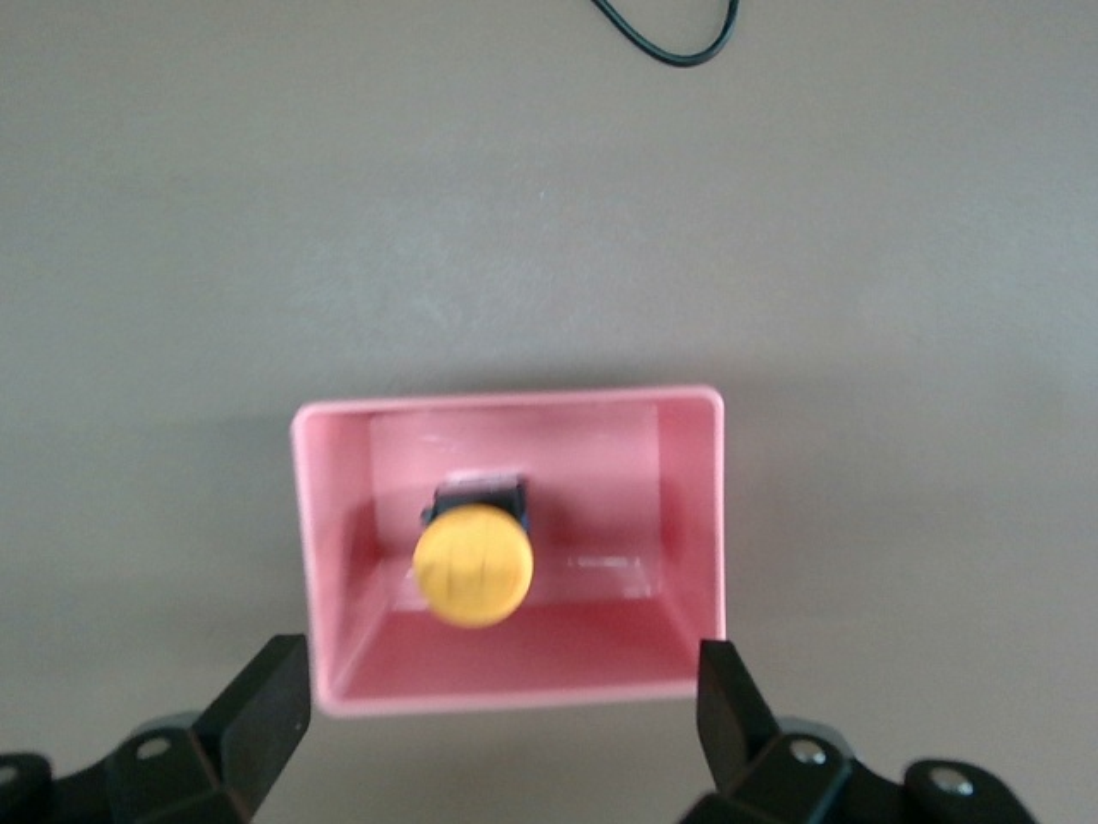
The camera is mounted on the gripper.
**Estimate where the yellow button is relative to the camera in 3D, returning x, y, z in mm with axes x right, y down, z forward.**
(-26, 47, 215)

